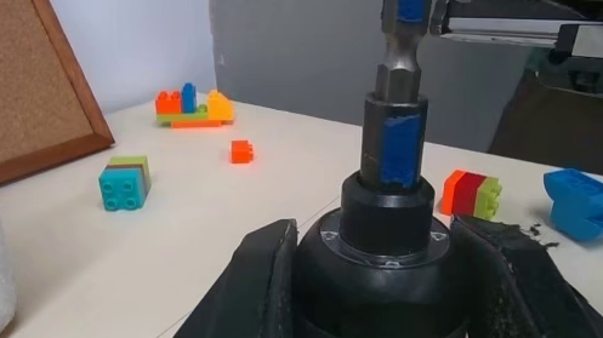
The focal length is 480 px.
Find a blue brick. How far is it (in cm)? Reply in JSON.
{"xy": [123, 190], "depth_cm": 40.8}
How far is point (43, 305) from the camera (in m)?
0.296
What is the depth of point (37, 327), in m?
0.279
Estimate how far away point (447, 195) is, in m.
0.401
